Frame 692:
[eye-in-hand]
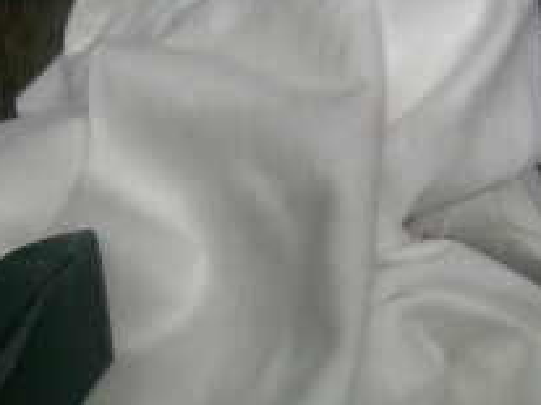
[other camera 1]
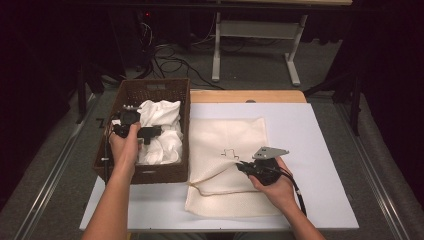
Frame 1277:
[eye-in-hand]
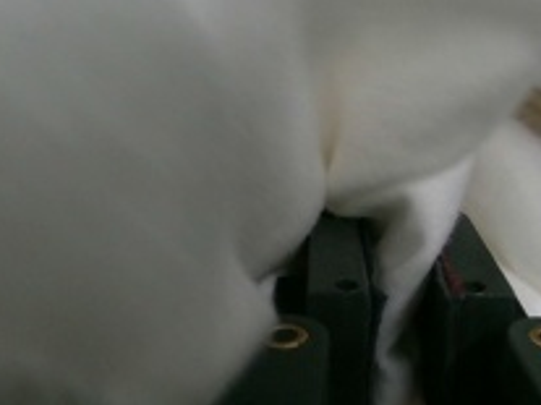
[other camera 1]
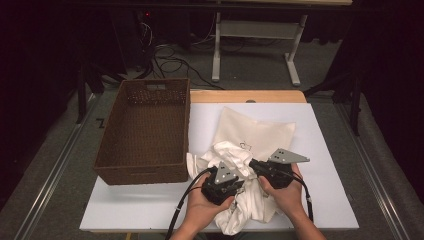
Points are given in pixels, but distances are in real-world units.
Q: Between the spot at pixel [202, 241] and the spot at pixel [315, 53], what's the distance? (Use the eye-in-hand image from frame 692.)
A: Just about 4.8 cm.
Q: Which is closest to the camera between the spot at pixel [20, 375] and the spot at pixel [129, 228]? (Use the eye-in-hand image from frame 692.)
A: The spot at pixel [20, 375] is in front.
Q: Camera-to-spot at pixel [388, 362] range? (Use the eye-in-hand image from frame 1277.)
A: It's 8.3 cm away.
